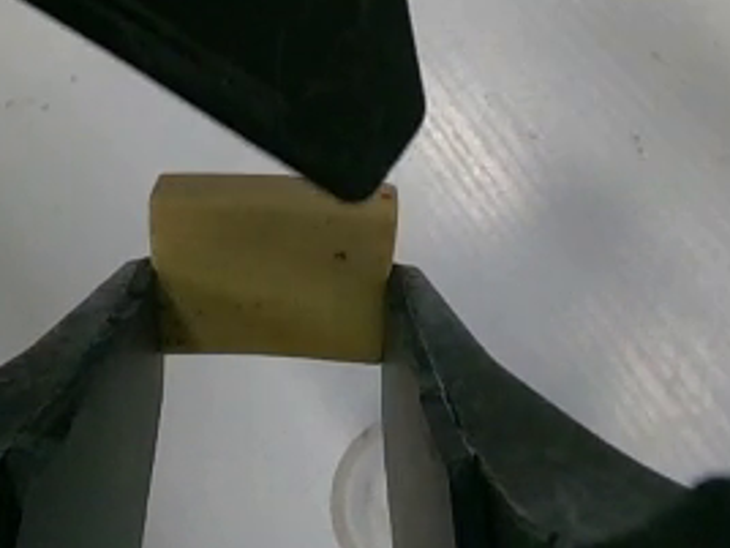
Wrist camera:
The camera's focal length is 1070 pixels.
Compared with point <126, 336>, point <439, 156> is farther from the lens by 25 centimetres.
The camera's distance to point <723, 31> comes out to 35 centimetres.
Point <439, 342> and point <352, 374> differ in depth, and the closer of them is point <439, 342>.
Point <486, 336> sits 35 centimetres from the camera.
Point <565, 162> has a depth from the camera of 36 centimetres.
Point <126, 336> and point <439, 156> are 26 centimetres apart.
